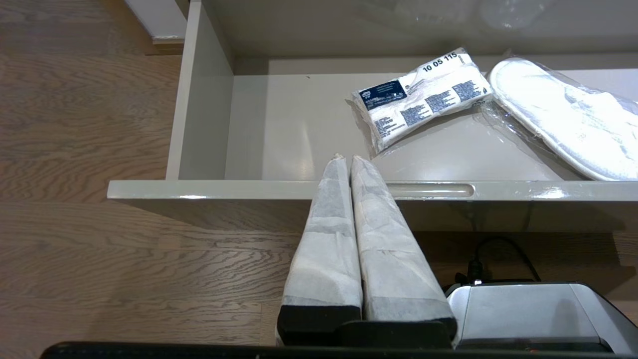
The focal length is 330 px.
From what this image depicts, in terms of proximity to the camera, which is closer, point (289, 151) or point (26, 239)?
point (289, 151)

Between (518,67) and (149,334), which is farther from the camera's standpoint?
(149,334)

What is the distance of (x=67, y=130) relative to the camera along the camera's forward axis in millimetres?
1023

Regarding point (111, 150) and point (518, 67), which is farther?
point (111, 150)

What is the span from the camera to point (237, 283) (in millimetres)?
863

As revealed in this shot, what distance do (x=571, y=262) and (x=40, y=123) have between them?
1623mm

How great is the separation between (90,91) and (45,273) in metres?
0.58

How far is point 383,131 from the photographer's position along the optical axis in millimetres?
503

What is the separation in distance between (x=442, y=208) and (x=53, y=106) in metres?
1.27

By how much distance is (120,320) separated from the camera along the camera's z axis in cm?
86.3

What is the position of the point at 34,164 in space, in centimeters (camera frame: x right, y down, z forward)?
(-89.7, -6.3, 100.0)

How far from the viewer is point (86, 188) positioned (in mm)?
964

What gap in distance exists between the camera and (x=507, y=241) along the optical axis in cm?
86.1

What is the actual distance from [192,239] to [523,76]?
0.85 metres

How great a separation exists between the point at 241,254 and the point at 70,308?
1.649 feet

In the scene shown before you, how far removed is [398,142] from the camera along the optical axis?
1.754 feet

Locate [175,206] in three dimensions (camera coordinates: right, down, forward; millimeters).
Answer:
(-161, 24, 355)

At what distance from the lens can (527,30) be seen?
0.51 m

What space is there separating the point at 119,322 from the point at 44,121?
69.6 cm

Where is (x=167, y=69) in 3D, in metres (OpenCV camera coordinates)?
(-0.513, -0.382, 1.073)

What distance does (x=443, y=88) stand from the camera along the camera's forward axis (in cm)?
50.4
